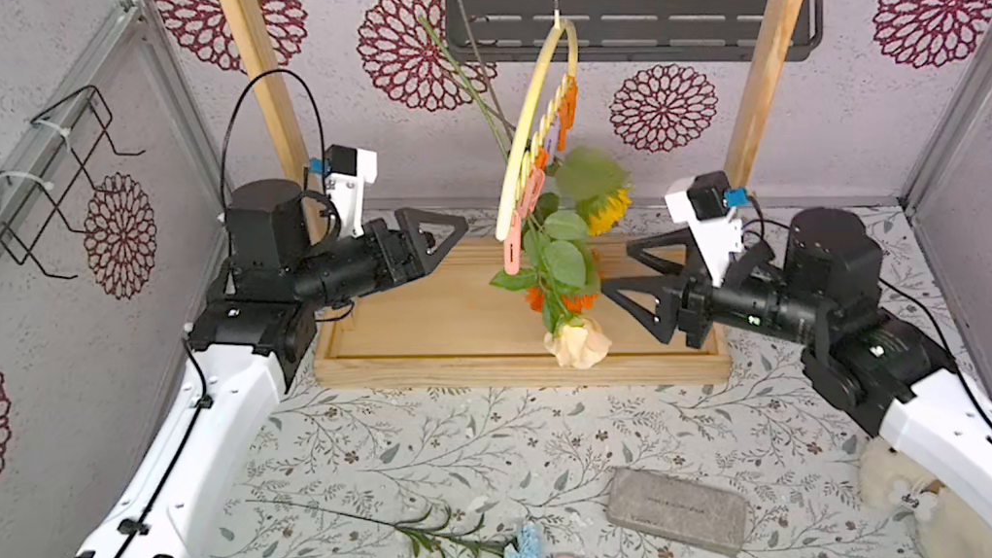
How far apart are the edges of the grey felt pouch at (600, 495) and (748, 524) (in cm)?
17.8
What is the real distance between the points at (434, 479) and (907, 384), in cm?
60.2
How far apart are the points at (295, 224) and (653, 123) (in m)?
0.713
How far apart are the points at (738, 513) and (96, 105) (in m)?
0.911
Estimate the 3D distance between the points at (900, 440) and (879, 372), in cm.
5.2
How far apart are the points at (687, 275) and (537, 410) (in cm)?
43.8
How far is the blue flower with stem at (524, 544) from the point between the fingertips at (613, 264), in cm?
35.5
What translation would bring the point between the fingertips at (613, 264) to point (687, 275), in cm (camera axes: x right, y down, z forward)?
5.6, 1.0, -7.1
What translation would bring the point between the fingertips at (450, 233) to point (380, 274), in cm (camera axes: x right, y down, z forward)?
-5.8, 4.3, -7.1
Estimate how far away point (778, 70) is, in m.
0.722
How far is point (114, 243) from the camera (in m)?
0.964
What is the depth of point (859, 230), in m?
0.552
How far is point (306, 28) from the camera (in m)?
1.027
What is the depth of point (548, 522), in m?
0.892
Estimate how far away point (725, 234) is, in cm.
60.2
